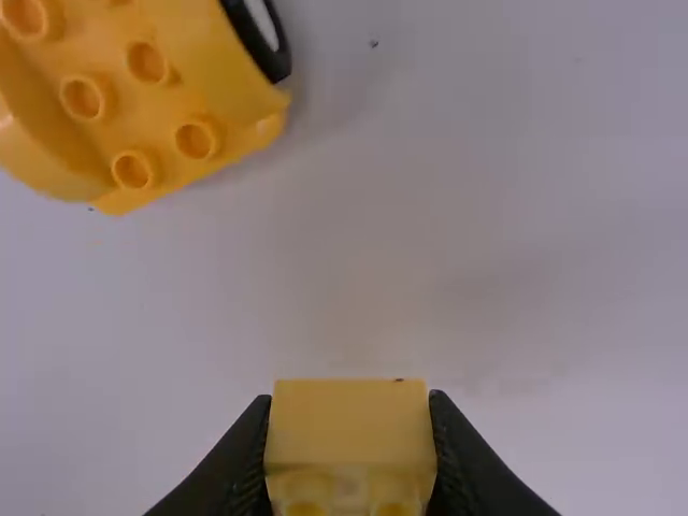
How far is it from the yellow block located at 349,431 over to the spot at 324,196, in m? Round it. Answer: Around 0.06m.
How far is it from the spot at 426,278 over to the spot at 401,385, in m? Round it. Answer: Around 0.05m.
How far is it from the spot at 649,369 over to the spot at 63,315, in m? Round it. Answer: Around 0.20m.
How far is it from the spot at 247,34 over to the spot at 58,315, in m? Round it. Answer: Around 0.12m.
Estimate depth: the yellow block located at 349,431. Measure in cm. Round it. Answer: Around 8cm.
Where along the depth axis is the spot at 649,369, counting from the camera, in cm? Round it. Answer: Around 14cm.
